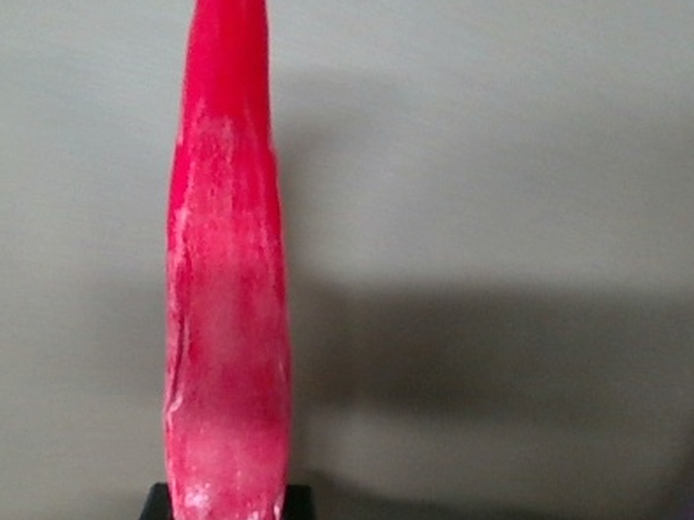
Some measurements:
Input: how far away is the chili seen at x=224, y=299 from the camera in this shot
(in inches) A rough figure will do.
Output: That's 4 in.
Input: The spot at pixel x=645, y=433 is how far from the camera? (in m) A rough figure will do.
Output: About 0.17 m.
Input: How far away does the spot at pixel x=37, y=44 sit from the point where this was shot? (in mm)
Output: The depth is 156 mm.
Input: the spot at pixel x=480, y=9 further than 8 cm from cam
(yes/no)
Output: Yes
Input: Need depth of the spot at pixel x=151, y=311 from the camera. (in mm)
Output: Its depth is about 164 mm.
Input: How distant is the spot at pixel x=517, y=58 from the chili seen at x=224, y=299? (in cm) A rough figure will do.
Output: Best guess: 9 cm.
